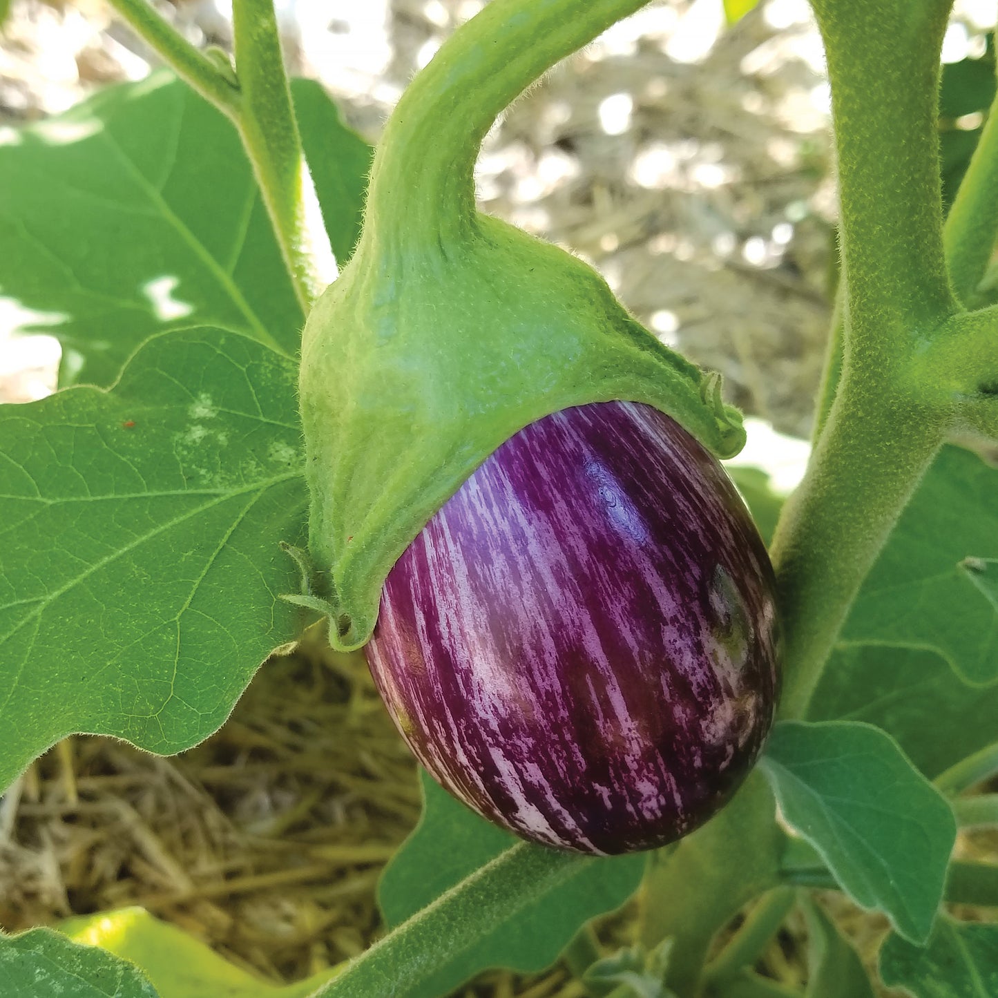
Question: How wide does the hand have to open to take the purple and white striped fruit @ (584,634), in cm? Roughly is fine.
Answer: 7

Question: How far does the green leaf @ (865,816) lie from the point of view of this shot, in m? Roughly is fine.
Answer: 0.34

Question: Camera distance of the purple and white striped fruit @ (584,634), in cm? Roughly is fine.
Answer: 30

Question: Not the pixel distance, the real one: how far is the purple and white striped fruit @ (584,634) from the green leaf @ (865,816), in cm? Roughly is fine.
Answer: 8

